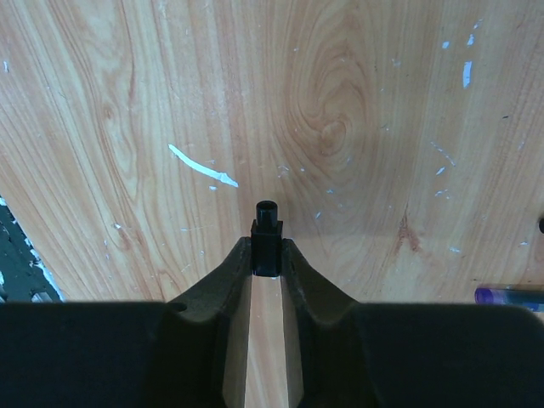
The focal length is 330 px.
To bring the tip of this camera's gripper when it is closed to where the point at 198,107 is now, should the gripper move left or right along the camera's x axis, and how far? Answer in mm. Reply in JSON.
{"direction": "left", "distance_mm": 22}

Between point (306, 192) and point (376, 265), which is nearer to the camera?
point (306, 192)

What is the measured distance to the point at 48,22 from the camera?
0.118m

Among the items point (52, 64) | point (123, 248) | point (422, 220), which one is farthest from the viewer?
point (123, 248)

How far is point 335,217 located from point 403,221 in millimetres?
31

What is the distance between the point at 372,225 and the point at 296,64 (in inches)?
3.15

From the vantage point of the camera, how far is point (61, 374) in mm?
29

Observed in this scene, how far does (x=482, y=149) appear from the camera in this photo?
0.128 meters

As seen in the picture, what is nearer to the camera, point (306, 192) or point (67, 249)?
point (306, 192)

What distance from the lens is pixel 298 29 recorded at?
111 millimetres

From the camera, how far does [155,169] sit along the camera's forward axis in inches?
5.85

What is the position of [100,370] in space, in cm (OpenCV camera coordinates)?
(-1.5, 1.5, 3.0)

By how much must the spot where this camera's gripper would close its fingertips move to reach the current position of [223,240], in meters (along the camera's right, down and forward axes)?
(-0.017, 0.000, 0.019)

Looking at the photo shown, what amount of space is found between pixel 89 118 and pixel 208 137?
0.168 ft

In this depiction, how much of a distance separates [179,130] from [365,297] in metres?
0.129

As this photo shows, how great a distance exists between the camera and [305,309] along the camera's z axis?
7.1cm

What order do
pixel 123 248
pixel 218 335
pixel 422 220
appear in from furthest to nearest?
1. pixel 123 248
2. pixel 422 220
3. pixel 218 335

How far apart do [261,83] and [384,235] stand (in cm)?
8.9

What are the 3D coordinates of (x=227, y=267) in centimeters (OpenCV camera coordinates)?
(-1.3, 2.1, 10.6)

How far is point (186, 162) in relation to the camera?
145 millimetres

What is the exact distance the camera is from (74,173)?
0.507 feet

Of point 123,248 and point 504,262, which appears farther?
point 123,248

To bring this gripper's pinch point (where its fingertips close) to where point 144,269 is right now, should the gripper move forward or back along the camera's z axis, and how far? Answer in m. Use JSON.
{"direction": "forward", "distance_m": 0.038}

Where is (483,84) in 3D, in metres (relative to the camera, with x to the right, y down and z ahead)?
(0.075, -0.041, 0.115)

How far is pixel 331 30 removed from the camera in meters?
0.110

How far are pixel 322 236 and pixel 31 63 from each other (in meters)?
0.142

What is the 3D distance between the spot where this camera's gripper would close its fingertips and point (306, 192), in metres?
0.033
